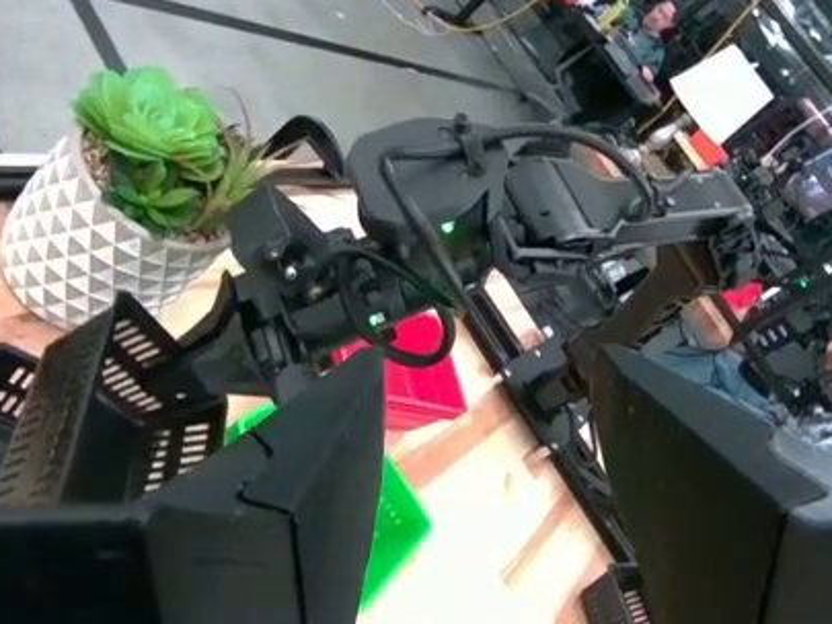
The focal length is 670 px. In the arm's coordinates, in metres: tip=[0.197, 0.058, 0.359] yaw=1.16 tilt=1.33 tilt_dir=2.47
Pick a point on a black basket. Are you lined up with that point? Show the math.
Black basket: pixel (118, 425)
Going straight down, the gripper lands: below the picture
Error right in the picture: about 0.040 m
Error up in the picture: about 0.173 m
Picture right, in the arm's axes = (cos(yaw), sin(yaw)) = (cos(1.16), sin(1.16)) = (0.399, 0.917)
Picture up, in the arm's axes = (-sin(yaw), cos(yaw)) = (-0.917, 0.399)
Move = error right * picture right + error up * picture up = 0.040 * (0.399, 0.917) + 0.173 * (-0.917, 0.399) = (-0.143, 0.106) m
New position = tip + move = (0.197, 0.058) + (-0.143, 0.106) = (0.054, 0.164) m
Length of the move = sqrt((-0.143)^2 + 0.106^2) = 0.178 m
Lined up (within 0.02 m)? 0.178 >= 0.02, so no
